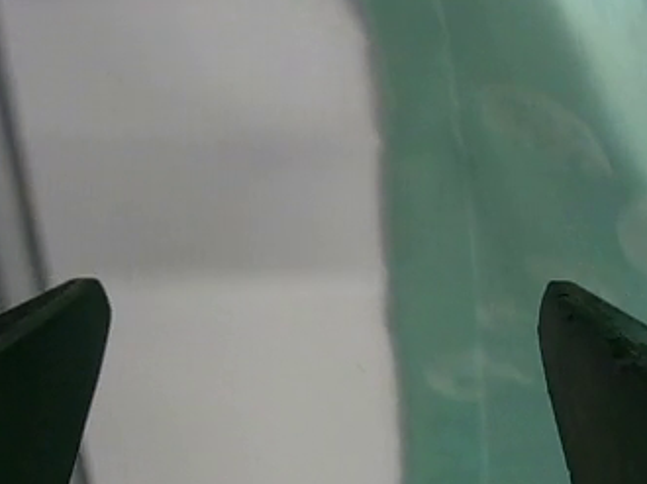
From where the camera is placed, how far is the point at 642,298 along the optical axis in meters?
0.25

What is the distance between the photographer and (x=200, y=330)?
0.916 feet

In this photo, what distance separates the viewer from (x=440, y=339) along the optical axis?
0.27 m

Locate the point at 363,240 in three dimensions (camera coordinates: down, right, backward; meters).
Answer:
(-0.001, 0.014, -0.255)

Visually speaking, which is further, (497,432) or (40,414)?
(497,432)

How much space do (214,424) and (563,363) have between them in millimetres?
190

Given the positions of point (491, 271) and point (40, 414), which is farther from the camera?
point (491, 271)

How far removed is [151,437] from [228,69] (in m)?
0.15

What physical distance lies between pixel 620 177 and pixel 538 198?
0.03 m

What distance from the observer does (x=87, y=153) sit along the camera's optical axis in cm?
25.4

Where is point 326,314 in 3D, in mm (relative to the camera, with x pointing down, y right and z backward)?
(25, 1, -270)

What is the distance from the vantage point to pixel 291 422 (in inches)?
11.51

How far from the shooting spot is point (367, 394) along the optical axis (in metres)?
0.28

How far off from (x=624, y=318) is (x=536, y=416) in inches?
6.73

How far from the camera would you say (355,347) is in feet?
0.90

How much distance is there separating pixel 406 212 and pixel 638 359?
152 mm

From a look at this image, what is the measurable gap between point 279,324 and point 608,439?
17.3 cm

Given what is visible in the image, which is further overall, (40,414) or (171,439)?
(171,439)

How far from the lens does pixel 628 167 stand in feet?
0.76

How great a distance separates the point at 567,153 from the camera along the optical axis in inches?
9.19

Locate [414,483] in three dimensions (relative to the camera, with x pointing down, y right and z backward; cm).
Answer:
(9.3, 3.5, -29.8)
